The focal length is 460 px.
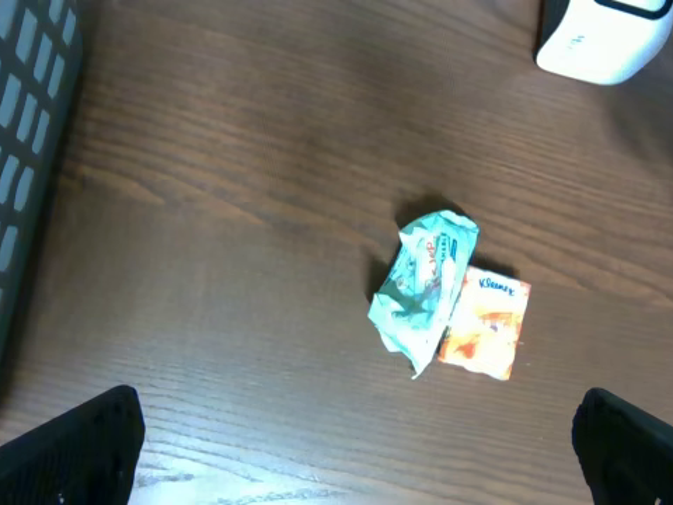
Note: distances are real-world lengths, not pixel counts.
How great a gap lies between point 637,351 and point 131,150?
1.447 feet

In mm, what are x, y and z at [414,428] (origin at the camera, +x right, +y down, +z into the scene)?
(60, 134, 345)

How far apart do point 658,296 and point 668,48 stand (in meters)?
0.240

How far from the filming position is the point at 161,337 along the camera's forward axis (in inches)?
12.94

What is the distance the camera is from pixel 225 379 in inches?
13.03

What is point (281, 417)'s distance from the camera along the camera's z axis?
33.3 centimetres

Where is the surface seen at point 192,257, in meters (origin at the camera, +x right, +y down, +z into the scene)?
(-0.105, 0.004, 0.338)

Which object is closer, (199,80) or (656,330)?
(199,80)

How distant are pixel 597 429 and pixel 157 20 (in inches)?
15.49

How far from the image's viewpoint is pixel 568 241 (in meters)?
0.381

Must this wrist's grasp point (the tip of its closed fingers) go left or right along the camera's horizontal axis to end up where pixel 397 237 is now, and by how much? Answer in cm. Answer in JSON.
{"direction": "right", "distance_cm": 4.6}

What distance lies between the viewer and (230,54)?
14.20 inches

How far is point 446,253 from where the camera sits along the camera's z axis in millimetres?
322

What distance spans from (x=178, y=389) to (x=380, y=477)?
0.161 metres

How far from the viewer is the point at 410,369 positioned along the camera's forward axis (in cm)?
34.9

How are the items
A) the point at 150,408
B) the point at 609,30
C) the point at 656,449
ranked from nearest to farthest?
the point at 656,449
the point at 150,408
the point at 609,30

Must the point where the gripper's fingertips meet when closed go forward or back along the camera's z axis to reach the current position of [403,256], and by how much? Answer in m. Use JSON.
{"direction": "forward", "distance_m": 0.236}

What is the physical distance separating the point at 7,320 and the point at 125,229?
0.092 metres

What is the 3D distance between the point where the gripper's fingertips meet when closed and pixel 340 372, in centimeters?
25.3

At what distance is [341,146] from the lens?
0.364 m

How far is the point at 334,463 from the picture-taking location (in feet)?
1.095

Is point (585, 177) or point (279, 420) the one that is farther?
point (585, 177)

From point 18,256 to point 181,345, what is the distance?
116 millimetres

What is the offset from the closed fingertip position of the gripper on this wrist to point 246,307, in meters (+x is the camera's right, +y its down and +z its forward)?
(-0.069, 0.007, 0.244)

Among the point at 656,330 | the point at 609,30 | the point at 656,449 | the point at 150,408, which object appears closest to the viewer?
the point at 656,449

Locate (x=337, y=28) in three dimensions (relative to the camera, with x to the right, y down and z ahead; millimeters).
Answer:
(1, -185, 376)

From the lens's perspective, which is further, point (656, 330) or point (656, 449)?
point (656, 330)
